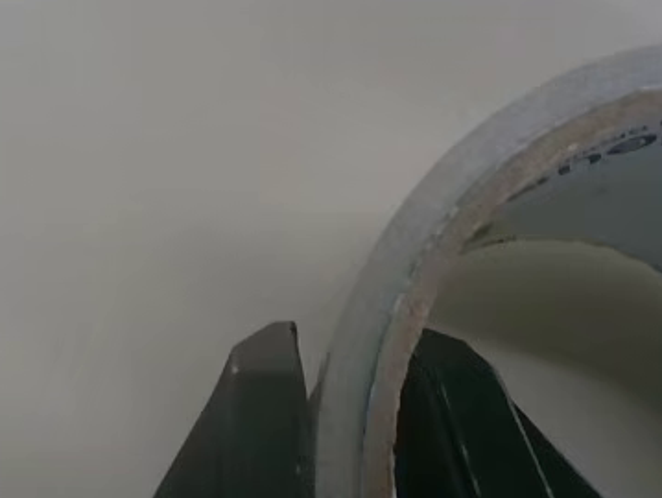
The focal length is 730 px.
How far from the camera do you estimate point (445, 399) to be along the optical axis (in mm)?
69

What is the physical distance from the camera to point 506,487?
6.2 cm

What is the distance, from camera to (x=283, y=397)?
0.222ft

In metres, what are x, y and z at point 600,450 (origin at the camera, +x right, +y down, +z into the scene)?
(0.042, 0.032, 0.116)

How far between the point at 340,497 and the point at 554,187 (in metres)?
0.048

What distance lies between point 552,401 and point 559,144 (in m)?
0.055

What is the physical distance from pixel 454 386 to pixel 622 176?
38 millimetres

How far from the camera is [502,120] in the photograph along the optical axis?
0.078 m

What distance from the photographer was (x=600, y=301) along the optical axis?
0.117 meters

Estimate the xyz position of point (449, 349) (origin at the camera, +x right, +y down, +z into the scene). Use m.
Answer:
(0.012, 0.011, 0.077)

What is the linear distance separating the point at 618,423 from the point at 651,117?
0.193 feet

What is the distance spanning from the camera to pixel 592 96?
2.99 inches

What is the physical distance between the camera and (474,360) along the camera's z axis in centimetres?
7.5

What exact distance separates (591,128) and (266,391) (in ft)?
0.135

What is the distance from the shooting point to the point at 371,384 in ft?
0.230

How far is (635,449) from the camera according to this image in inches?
4.61

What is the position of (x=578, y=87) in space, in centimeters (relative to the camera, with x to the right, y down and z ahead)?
(2.5, -1.6, 7.7)
